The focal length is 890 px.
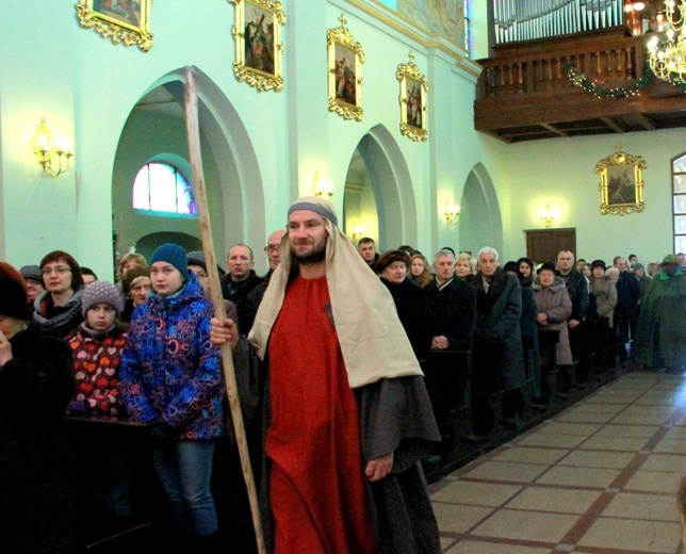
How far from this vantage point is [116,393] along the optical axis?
4.60 meters

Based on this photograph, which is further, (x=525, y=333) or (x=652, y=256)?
(x=652, y=256)

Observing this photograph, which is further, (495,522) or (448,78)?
(448,78)

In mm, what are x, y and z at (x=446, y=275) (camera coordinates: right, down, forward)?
(915, -14, 7832)

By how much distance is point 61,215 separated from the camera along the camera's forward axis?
902 centimetres

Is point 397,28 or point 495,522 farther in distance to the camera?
point 397,28

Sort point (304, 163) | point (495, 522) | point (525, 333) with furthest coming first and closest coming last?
point (304, 163) → point (525, 333) → point (495, 522)

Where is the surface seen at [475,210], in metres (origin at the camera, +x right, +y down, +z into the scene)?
(3.26, -1.64, 21.86)

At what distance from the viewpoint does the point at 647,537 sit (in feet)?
17.1

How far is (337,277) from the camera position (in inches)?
136

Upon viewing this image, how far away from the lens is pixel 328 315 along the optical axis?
3502mm

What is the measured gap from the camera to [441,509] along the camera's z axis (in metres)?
6.00

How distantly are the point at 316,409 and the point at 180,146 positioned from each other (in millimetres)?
15494

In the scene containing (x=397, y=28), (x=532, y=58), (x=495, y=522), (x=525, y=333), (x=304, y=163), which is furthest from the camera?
(x=532, y=58)

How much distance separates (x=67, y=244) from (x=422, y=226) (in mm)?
9311

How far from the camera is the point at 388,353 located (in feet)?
11.0

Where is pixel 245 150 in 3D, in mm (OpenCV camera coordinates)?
(-1366, -1769, 12453)

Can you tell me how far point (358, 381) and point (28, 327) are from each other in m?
1.26

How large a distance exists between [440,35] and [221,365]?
14.4 m

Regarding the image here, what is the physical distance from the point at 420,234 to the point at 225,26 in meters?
6.66

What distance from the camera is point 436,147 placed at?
1761 cm

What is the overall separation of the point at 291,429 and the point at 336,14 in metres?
11.8

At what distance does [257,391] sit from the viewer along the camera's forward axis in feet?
11.5
